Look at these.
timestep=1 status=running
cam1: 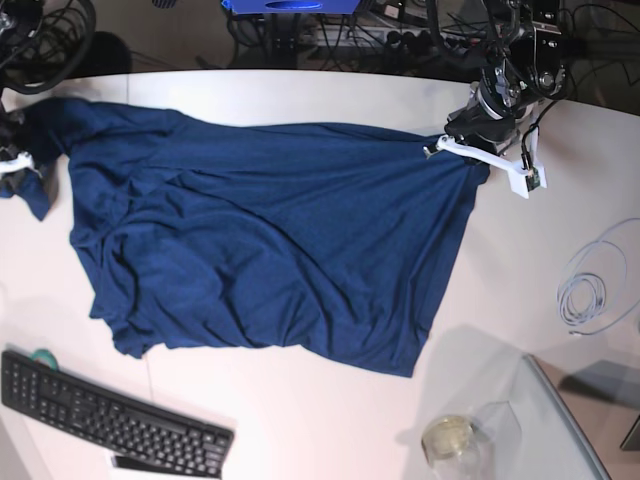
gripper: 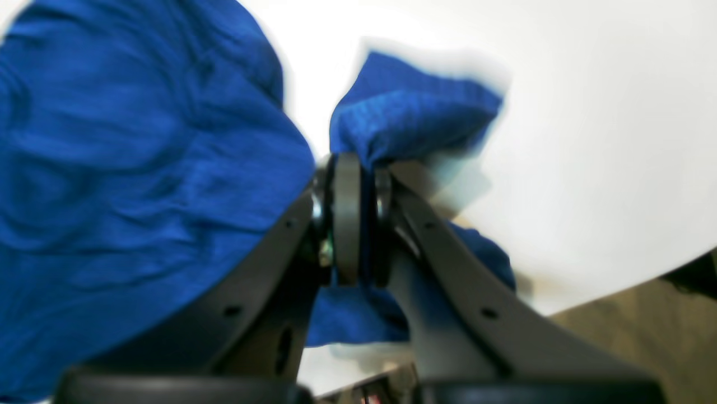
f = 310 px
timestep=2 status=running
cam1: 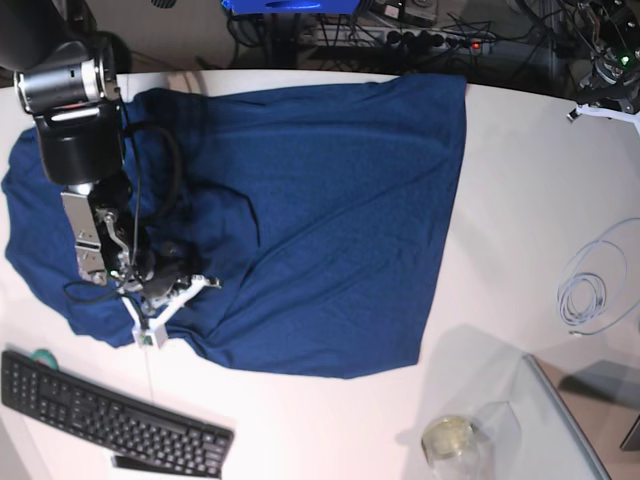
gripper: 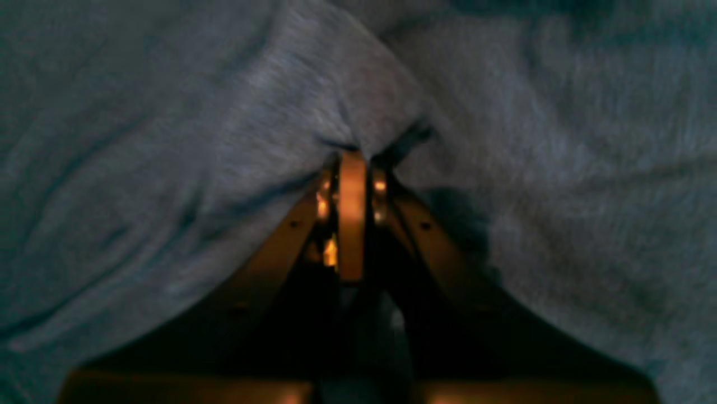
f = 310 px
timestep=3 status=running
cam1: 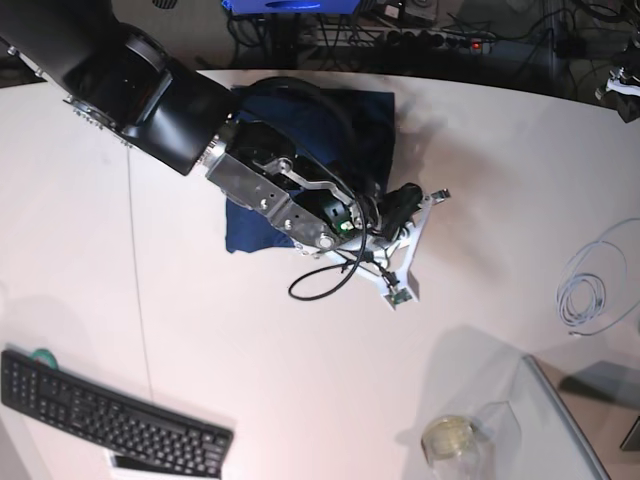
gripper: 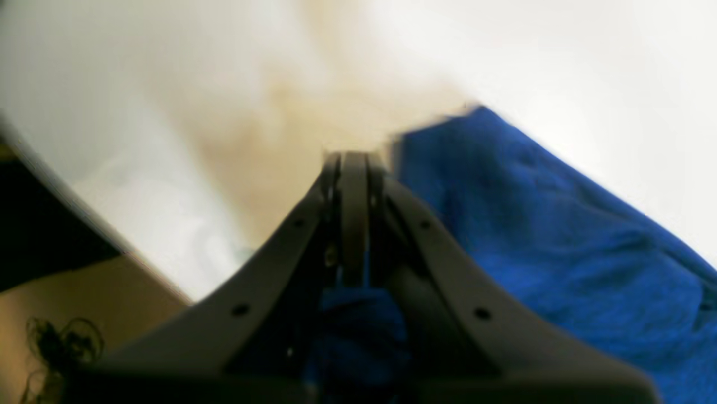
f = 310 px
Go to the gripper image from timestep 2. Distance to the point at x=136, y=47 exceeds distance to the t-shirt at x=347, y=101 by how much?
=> 0.040 m
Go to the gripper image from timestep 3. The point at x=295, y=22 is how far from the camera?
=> 0.186 m
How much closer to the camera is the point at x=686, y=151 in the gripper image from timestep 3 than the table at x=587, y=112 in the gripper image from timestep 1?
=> 0.059 m
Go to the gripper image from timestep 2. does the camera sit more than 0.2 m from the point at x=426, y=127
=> no
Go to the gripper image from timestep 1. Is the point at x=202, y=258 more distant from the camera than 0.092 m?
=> yes
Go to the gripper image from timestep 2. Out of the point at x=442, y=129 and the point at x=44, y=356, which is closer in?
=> the point at x=442, y=129
